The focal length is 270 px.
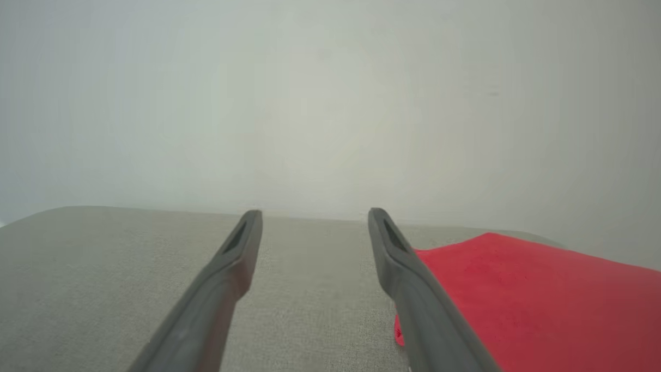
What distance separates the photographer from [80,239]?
0.399 metres

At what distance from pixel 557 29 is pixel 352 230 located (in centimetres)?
45.6

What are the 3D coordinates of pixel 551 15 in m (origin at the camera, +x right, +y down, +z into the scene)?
(0.347, -0.268, 0.434)

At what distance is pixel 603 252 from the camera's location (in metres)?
0.536

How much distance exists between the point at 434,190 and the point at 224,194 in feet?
1.586

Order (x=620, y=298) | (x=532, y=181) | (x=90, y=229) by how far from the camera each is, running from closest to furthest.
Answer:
1. (x=620, y=298)
2. (x=90, y=229)
3. (x=532, y=181)

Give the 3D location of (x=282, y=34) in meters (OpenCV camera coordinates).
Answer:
(-0.089, -0.278, 0.515)

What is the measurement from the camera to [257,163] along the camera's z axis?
2.006 ft

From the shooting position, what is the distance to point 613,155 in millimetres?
477

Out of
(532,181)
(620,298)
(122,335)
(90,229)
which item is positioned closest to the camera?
(620,298)

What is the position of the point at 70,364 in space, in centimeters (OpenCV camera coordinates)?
(-23.2, 15.8, 20.9)

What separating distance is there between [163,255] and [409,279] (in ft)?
1.254

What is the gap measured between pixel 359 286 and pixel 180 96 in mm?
559

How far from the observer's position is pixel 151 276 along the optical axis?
0.312m

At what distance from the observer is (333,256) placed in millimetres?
354

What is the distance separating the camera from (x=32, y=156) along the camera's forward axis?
738 mm

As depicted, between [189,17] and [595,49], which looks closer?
[595,49]

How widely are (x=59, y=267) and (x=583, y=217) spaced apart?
885 millimetres

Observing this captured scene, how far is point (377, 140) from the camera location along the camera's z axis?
0.547 metres

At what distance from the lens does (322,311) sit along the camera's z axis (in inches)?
10.34

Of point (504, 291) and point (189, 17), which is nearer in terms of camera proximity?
point (504, 291)

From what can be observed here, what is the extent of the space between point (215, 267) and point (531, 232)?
2.158ft

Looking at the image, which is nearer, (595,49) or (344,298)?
(344,298)
